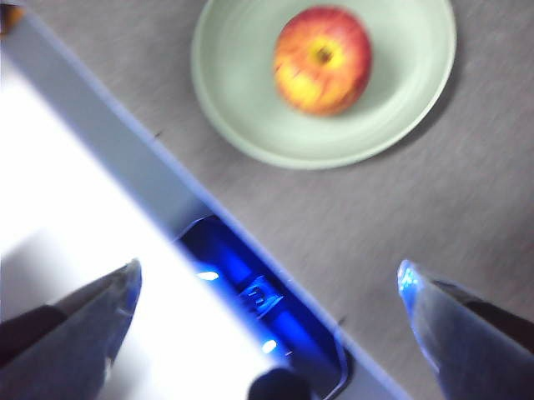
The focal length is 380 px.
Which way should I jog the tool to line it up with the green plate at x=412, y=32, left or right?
right
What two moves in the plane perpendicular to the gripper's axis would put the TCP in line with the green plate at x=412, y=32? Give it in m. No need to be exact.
0.11 m right, 0.09 m up
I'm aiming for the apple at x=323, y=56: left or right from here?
right
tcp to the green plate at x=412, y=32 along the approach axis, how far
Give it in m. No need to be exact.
0.21 m
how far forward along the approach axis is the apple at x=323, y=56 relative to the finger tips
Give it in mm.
149 mm
